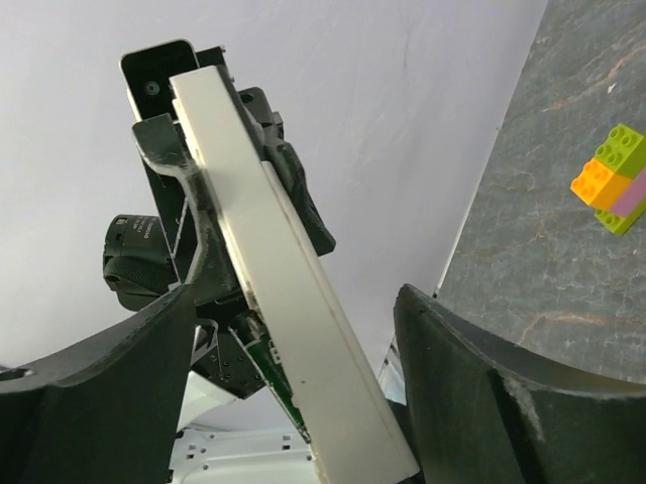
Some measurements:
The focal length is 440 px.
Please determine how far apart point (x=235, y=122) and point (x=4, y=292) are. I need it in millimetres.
710 millimeters
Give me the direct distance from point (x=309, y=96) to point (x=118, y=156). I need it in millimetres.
303 millimeters
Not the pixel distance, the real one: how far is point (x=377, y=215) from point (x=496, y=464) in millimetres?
655 millimeters
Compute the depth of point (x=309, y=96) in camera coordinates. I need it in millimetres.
662 millimeters
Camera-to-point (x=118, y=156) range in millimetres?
640 millimeters
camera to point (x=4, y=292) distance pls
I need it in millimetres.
661 millimeters
